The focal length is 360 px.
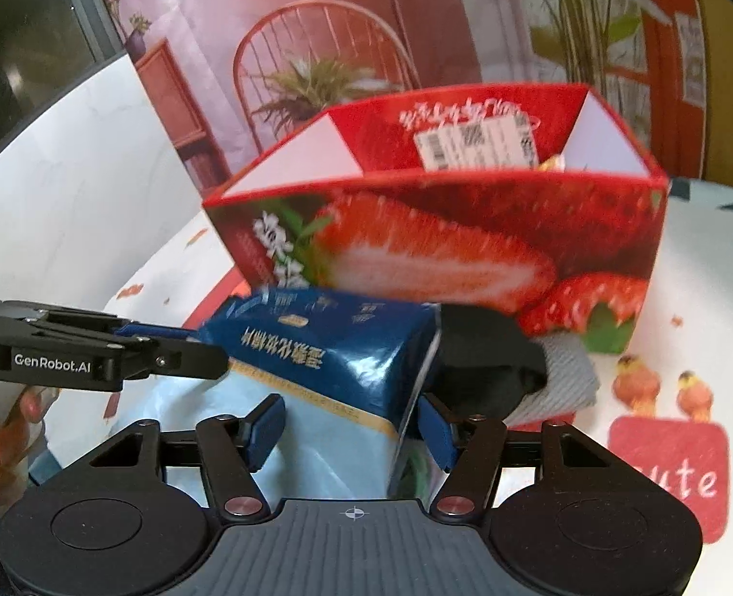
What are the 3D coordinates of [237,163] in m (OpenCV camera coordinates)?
(-0.334, -0.357, 0.861)

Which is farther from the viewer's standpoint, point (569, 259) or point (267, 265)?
point (267, 265)

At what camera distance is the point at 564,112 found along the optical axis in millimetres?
290

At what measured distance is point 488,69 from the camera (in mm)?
476

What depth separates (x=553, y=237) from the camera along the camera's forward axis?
0.166 metres

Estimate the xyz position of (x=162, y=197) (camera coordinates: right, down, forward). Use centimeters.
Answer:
(-71.5, -36.5, 110.0)

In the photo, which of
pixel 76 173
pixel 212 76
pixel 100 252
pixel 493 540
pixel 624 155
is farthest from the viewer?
pixel 100 252

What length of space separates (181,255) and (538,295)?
0.504 metres

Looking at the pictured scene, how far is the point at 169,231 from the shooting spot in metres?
1.166

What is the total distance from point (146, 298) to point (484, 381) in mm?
475

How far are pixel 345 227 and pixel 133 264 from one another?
123.9 cm

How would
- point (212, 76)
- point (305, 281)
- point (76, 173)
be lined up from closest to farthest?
point (305, 281)
point (212, 76)
point (76, 173)

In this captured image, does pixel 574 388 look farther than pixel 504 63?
No

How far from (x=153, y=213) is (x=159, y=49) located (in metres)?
0.613

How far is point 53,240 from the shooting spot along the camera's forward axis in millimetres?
901

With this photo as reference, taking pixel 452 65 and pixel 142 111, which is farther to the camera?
pixel 142 111

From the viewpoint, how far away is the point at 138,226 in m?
1.085

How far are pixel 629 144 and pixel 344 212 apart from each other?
0.188 metres

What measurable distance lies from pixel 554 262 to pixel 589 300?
0.036 meters

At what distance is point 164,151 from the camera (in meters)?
1.029

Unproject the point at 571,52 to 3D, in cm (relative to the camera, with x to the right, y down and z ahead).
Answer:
(31.5, -37.5, 38.6)

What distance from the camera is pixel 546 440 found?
7.6 centimetres

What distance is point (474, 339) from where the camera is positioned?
7.52 inches
